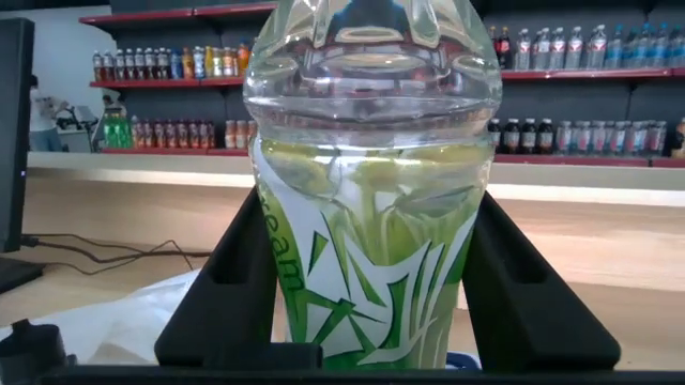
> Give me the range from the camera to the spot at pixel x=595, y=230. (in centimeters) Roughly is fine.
47
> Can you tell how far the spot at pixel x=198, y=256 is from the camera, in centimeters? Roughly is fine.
61
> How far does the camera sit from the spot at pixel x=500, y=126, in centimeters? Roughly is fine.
192
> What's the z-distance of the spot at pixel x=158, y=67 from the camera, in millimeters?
1993
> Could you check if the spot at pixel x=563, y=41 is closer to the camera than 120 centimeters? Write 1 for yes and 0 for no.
0
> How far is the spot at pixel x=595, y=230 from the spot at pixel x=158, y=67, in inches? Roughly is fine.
87
